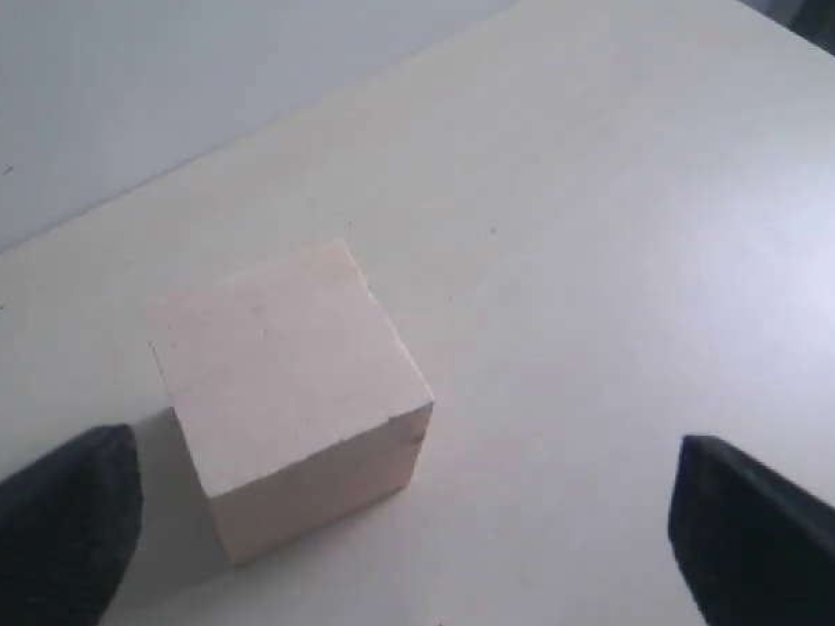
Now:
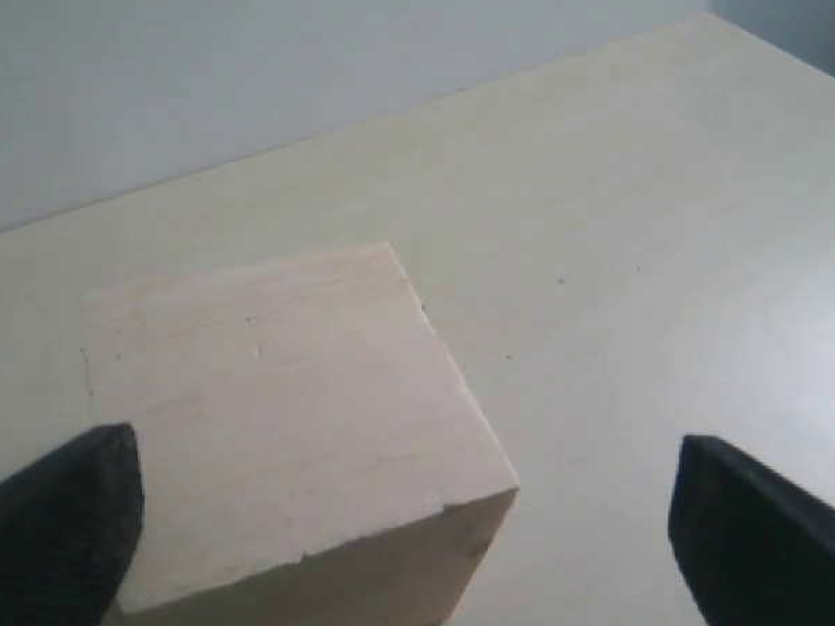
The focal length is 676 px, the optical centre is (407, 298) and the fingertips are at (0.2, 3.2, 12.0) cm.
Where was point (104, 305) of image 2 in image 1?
[157, 309]
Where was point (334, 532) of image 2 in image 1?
[323, 440]
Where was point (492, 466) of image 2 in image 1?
[417, 390]
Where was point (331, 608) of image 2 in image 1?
[329, 484]
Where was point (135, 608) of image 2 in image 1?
[216, 494]
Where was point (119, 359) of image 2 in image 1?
[174, 347]
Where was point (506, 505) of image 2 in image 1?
[429, 411]
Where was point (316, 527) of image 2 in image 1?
[313, 438]
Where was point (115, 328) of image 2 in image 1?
[168, 325]
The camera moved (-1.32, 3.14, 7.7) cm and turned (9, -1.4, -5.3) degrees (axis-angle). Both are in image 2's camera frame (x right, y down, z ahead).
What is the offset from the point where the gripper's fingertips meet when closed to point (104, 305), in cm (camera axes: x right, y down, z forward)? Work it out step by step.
In image 1: (157, 309)
Lens distortion: small
With the camera's turn undone = (157, 309) rotated by (-9, 1.4, 5.3) degrees = (168, 393)
Parallax in y = 393 - 305 = 88 px
Pixels from centre = 393 - 298 = 95 px
Depth = (focal length * move down - pixels from centre * move ahead) / parallax = (676 * 3.14 - 95 * 7.7) / 88 = (2122.64 - 731.5) / 88 = 1391.14 / 88 = 15.8 cm
Right of the camera = (x - centre x) * depth / focal length = (104 - 407) * 15.8 / 676 = -7.1 cm
Down from the camera = (y - centre y) * depth / focal length = (305 - 298) * 15.8 / 676 = 0.2 cm
Offset = (right, down, depth) - fingertips = (-7.1, 0.2, 15.8) - (0.2, 3.2, 12.0) = (-7.3, -3.0, 3.8) cm
If I closed now, would that point be between the fingertips? no
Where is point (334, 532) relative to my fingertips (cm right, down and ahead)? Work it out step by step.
In image 1: (323, 440)
Lens distortion: small
With the camera's turn undone = (323, 440) rotated by (-9, 1.4, 5.3) degrees = (318, 547)
Parallax in x = 318 - 334 = -16 px
Pixels from centre = 318 - 407 = -89 px
Depth = (focal length * move right - pixels from centre * move ahead) / parallax = (676 * (-1.32) - (-89) * 7.7) / (-16) = (-892.32 - (-685.3)) / (-16) = -207.02 / (-16) = 12.9 cm
Right of the camera = (x - centre x) * depth / focal length = (334 - 407) * 12.9 / 676 = -1.4 cm
Down from the camera = (y - centre y) * depth / focal length = (532 - 298) * 12.9 / 676 = 4.5 cm
Offset = (right, down, depth) - fingertips = (-1.4, 4.5, 12.9) - (0.2, 3.2, 12.0) = (-1.6, 1.3, 0.9) cm
If I closed now, would that point be between the fingertips? maybe
